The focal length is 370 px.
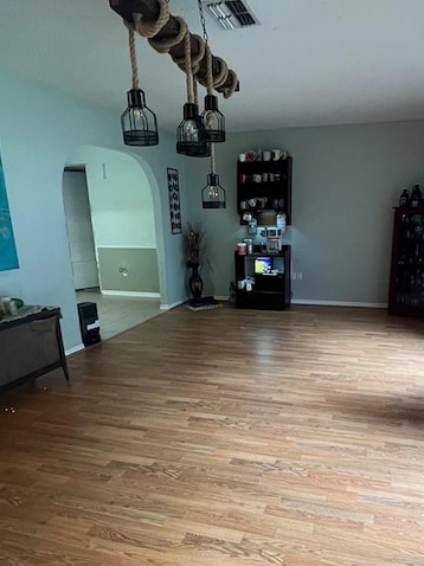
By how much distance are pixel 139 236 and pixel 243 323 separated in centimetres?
254

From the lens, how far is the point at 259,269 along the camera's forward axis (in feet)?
18.1

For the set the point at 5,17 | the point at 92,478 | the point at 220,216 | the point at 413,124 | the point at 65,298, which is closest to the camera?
the point at 92,478

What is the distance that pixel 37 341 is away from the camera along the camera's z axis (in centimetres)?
316

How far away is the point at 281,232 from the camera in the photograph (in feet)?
18.3

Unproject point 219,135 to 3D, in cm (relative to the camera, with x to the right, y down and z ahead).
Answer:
(7, -83, 226)

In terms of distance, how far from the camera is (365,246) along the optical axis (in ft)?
17.1

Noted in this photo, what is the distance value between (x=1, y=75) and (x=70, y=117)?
2.25 ft

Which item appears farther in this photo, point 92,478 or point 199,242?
point 199,242

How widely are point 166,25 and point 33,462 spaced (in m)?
2.42

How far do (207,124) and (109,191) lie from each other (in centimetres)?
454

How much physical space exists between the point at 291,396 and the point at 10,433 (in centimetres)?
199

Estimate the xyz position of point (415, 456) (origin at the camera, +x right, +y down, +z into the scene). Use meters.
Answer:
(1.21, 1.03, 1.93)

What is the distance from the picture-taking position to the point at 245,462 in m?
2.03

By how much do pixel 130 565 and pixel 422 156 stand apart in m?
5.40

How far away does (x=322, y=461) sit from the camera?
1.97m

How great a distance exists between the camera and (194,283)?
19.8 feet

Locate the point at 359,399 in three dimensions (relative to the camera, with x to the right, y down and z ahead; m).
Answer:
(1.15, 0.91, 2.63)

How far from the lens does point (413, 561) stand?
1.30m

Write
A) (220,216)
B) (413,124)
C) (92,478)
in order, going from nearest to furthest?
(92,478) < (413,124) < (220,216)

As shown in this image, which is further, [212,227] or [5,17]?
[212,227]

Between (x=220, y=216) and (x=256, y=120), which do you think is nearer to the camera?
(x=256, y=120)

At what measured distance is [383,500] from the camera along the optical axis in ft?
5.39
